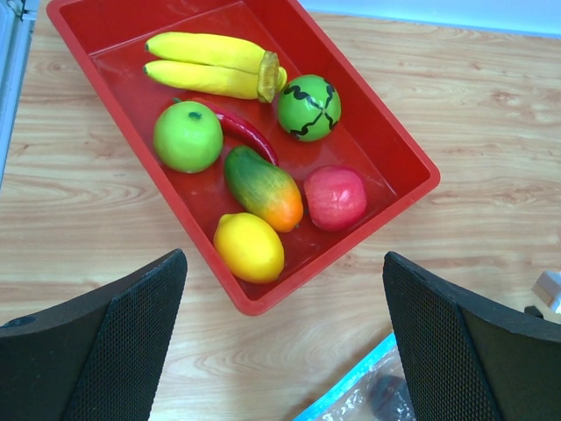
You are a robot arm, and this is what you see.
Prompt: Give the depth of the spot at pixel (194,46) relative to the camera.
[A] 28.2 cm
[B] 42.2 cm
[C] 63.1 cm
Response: B

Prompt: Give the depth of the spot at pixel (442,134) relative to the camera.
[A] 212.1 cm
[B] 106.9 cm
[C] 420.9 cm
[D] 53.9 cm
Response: D

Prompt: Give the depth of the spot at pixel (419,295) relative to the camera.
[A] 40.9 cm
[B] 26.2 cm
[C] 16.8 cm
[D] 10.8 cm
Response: D

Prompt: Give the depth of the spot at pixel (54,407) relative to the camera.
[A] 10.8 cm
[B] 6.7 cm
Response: B

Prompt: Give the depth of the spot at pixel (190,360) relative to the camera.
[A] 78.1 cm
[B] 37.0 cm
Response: B

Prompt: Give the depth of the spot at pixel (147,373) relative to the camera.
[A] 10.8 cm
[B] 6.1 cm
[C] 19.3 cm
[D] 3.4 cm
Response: A

